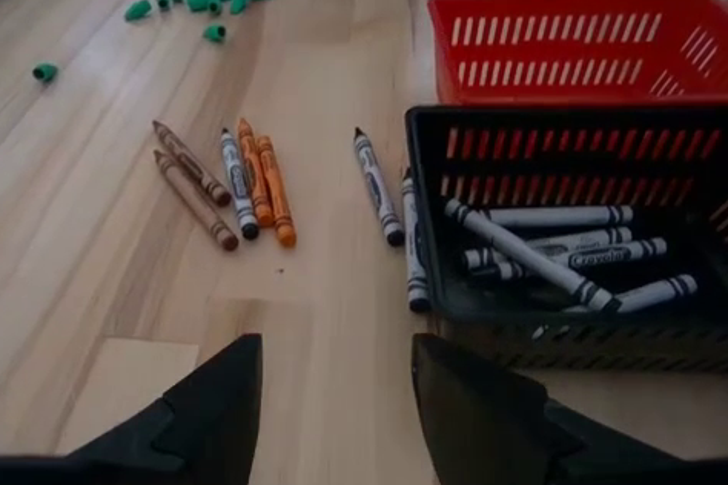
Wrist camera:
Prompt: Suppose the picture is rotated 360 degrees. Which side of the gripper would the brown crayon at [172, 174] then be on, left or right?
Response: Left

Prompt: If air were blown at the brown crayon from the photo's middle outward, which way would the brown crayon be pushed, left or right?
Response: Left

